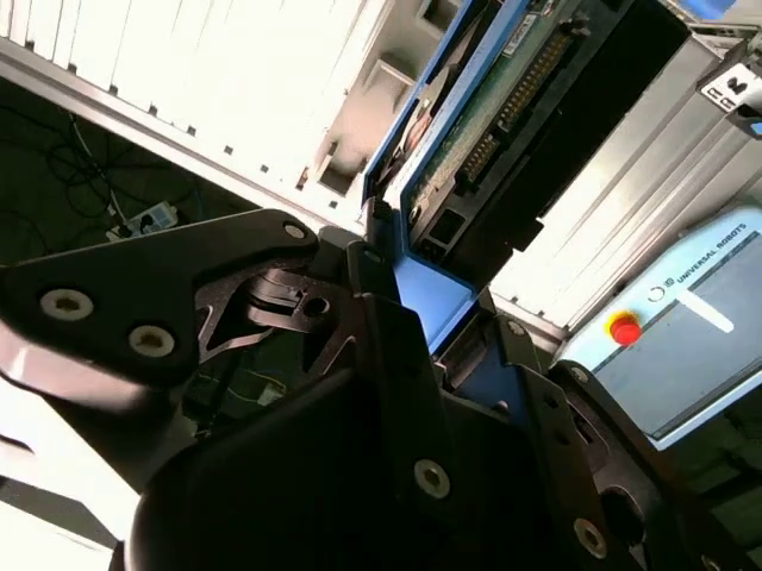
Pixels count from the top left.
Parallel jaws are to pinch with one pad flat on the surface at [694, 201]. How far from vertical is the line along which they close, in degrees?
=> 0
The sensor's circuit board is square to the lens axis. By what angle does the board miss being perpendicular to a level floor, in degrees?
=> 59
